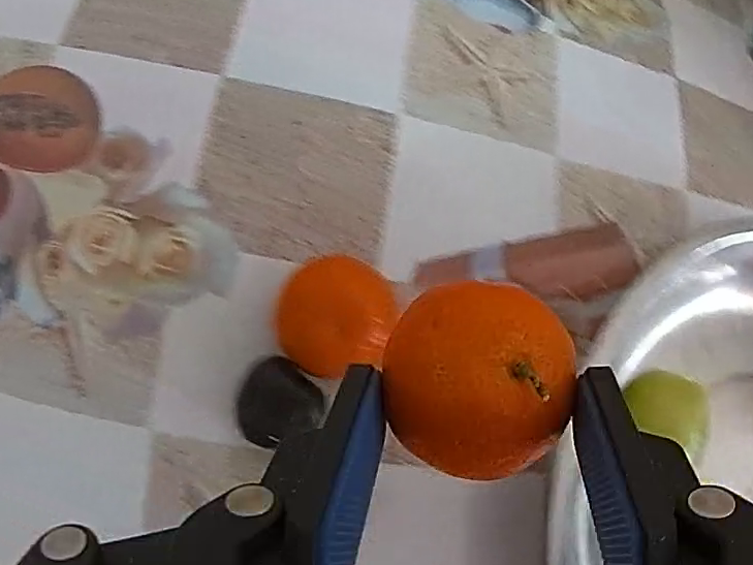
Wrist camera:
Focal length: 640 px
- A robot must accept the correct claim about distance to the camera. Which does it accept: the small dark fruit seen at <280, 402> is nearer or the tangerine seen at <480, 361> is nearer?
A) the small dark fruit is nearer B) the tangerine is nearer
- B
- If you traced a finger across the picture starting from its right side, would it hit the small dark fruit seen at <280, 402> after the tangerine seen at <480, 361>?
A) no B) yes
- B
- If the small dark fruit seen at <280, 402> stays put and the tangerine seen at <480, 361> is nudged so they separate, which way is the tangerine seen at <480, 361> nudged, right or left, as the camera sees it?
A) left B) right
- B
